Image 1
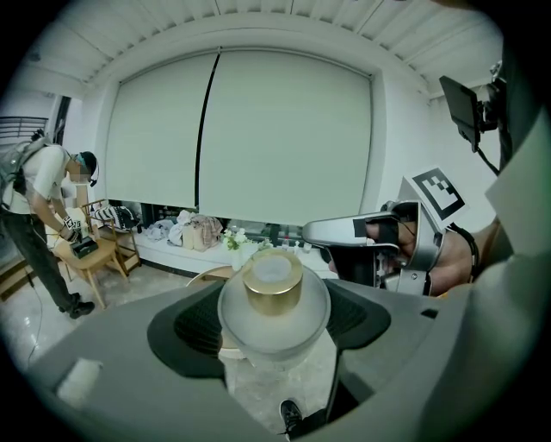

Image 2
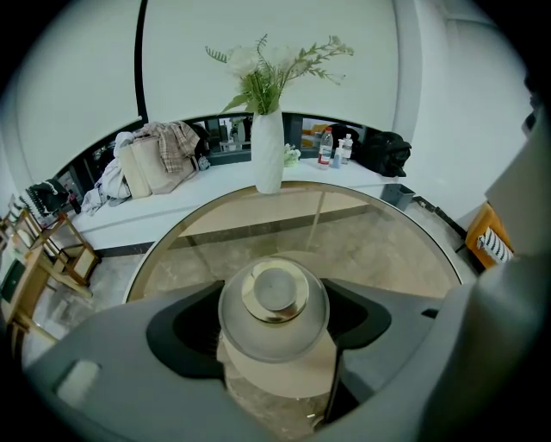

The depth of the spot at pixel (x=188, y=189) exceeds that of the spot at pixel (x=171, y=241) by 37.6 centimetres.
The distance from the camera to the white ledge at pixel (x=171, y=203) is 53.9 centimetres.
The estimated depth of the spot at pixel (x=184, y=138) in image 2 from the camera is 47.8 centimetres.
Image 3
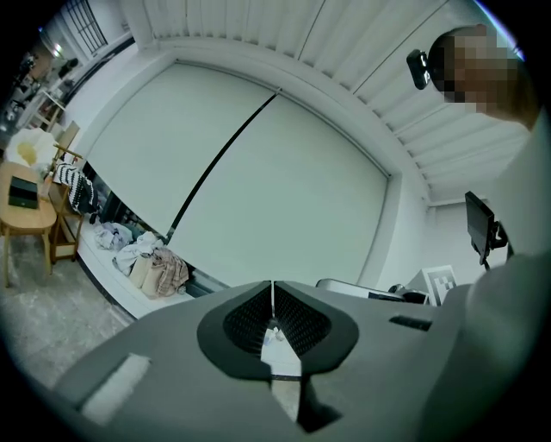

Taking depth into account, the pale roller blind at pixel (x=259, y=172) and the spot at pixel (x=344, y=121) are 116.6 centimetres apart.
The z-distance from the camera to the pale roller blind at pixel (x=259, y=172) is 104.1 centimetres.
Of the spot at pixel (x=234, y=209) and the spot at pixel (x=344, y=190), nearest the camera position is the spot at pixel (x=234, y=209).
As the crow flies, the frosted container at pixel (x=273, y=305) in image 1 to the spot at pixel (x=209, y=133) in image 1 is 146.0 centimetres.
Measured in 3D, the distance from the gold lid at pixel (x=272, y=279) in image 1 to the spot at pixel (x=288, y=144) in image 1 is 128.4 centimetres.
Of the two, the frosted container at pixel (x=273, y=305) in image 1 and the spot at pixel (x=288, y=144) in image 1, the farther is the spot at pixel (x=288, y=144) in image 1.
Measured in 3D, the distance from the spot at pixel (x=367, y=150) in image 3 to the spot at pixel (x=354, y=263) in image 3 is 134.5 centimetres.
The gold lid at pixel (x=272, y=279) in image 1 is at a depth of 7.9 centimetres.
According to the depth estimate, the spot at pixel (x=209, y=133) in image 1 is 106.0 centimetres from the camera.
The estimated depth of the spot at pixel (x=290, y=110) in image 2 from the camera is 59.3 centimetres.
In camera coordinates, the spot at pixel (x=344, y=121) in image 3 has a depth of 116.9 centimetres.
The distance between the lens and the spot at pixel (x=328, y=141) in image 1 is 111.8 centimetres.
